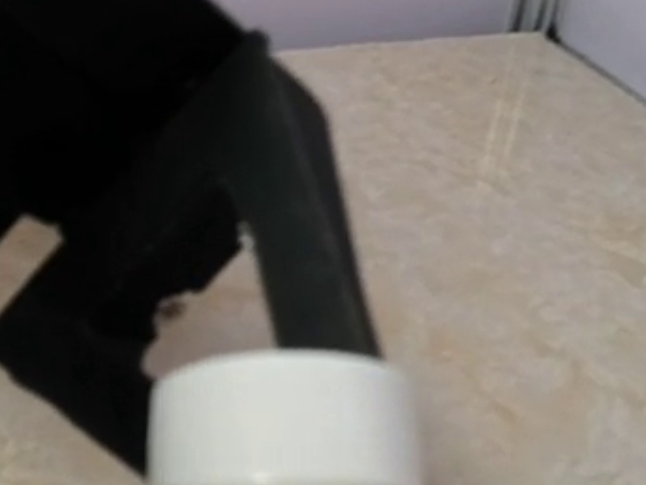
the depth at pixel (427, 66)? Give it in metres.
around 0.787 m
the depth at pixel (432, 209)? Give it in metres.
around 0.602 m
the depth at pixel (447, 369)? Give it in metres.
around 0.477 m
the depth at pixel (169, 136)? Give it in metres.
around 0.148 m
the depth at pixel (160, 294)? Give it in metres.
around 0.150 m
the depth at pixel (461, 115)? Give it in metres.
around 0.720 m
